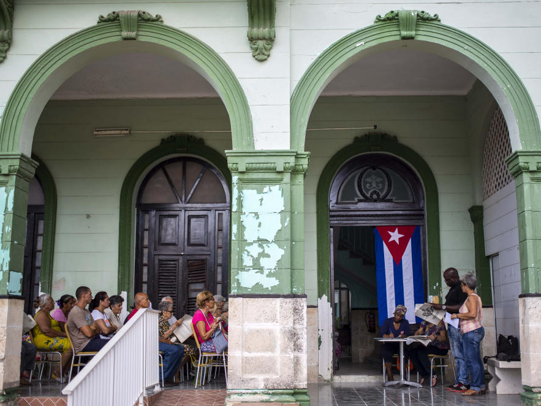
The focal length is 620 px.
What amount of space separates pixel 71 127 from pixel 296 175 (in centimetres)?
457

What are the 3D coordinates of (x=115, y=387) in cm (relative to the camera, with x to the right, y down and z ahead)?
(-127, 151, 510)

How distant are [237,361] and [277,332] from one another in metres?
0.49

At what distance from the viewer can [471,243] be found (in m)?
9.09

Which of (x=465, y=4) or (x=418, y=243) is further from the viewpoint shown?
(x=418, y=243)

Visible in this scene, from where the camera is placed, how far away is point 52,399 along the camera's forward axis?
6309 mm

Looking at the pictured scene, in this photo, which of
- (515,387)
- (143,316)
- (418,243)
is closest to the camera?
(143,316)

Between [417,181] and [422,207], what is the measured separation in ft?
1.34

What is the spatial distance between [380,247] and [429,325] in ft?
4.77

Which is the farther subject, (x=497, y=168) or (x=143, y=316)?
(x=497, y=168)

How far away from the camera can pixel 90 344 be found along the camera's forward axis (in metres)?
7.08

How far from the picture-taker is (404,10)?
22.6 ft

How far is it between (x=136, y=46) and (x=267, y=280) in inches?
120

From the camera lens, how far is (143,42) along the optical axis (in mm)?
6890

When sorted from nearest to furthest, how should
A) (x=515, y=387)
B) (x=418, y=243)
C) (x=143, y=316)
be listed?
1. (x=143, y=316)
2. (x=515, y=387)
3. (x=418, y=243)

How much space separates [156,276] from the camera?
9.42 meters

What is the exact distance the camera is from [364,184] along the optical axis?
948 cm

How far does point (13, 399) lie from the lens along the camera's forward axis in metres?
6.31

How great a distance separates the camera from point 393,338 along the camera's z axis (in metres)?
8.14

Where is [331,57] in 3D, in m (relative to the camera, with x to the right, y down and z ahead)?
(0.67, -1.60, 6.85)

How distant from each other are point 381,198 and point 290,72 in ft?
11.0

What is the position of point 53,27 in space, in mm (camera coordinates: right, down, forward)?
(-2415, -1948, 6902)

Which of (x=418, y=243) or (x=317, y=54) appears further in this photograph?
(x=418, y=243)
